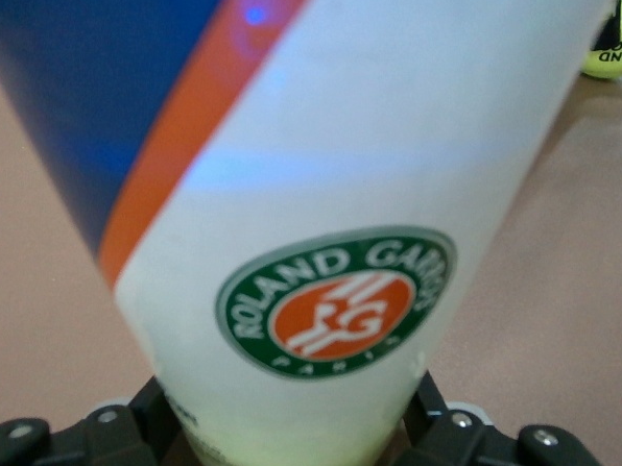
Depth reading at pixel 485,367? approximately 16.7 centimeters
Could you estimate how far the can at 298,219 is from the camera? approximately 5.7 centimeters
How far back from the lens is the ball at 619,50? approximately 34.1 centimeters
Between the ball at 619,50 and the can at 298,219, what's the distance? approximately 42.2 centimeters
